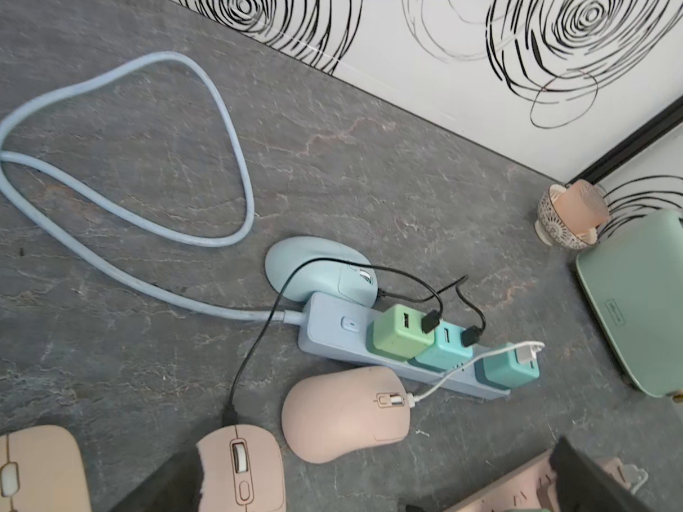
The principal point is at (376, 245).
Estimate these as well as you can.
Prompt: How is the blue power strip positioned relative to the gripper's fingertips? Answer with x, y, z in centimeters, where the camera axes are x right, y down, z forward.
Response: -3.4, 0.8, 22.5

Prompt: x, y, z in centimeters of the small black plug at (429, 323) relative to the camera (x right, y down, z forward)?
Response: 4.3, 5.4, 30.3

Prompt: Determine where the larger pink plastic mouse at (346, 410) lies with respect to the gripper's fingertips, reporting x, y, z in centimeters with camera axes x right, y down, z forward.
Response: -2.1, 6.0, 18.7

